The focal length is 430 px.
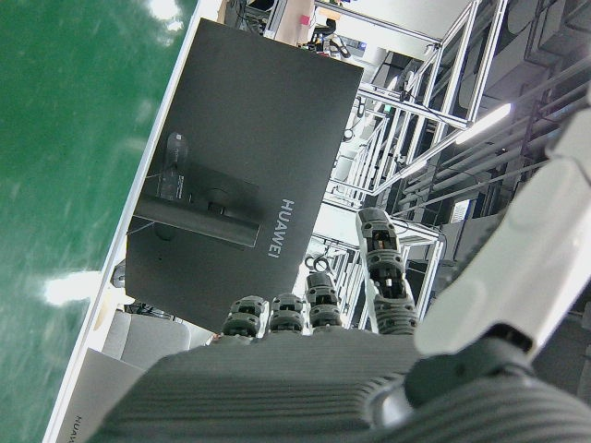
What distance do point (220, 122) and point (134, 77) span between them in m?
0.445

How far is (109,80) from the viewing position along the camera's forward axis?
190 mm

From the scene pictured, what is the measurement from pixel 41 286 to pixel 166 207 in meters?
0.453

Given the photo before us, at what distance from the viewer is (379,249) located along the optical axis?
196mm

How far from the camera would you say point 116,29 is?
184 millimetres

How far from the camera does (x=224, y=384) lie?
80mm

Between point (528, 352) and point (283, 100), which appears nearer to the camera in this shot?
point (528, 352)

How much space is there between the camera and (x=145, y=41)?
0.704 feet

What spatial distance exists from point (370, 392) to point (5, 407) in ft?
0.621

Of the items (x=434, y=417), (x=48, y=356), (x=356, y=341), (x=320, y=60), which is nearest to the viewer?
(x=434, y=417)

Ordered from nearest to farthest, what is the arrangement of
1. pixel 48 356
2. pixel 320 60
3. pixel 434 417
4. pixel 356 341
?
pixel 434 417
pixel 356 341
pixel 48 356
pixel 320 60

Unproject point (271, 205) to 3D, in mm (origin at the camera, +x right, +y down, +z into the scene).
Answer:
(-41, -31, 680)

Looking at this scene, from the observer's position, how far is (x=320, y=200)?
66.3 centimetres

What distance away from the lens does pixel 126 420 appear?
0.076 meters

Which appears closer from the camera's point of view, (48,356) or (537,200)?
(537,200)

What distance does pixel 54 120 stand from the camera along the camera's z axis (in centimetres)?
15.9

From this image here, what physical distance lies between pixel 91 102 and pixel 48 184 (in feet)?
0.130

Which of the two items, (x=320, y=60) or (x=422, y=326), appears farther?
(x=320, y=60)

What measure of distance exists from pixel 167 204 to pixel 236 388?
587mm

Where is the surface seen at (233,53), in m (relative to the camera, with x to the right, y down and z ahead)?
(-0.091, -0.245, 0.610)

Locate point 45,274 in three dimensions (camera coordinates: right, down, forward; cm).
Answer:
(-11.1, 2.2, 18.9)

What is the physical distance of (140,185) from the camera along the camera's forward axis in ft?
0.892

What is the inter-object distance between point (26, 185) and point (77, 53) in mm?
52
